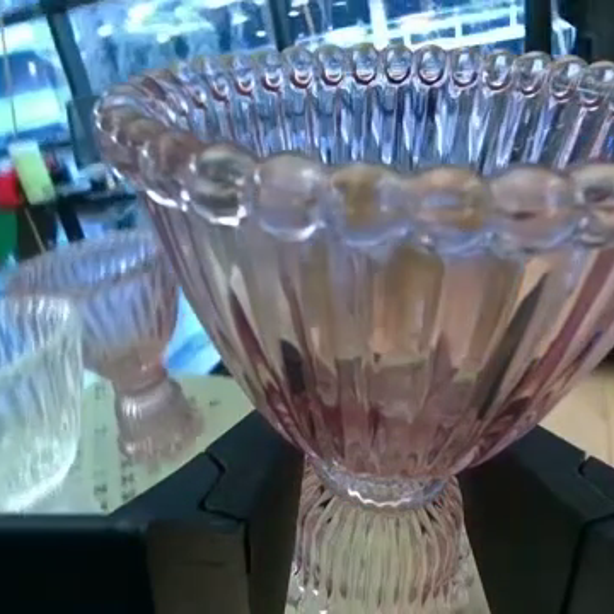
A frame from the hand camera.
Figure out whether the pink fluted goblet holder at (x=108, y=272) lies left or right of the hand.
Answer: left
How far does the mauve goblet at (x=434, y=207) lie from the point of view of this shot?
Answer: 4.9 cm
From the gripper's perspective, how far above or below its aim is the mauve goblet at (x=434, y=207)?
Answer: 4.7 cm up
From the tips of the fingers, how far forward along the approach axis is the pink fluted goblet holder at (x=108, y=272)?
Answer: 10.7 cm
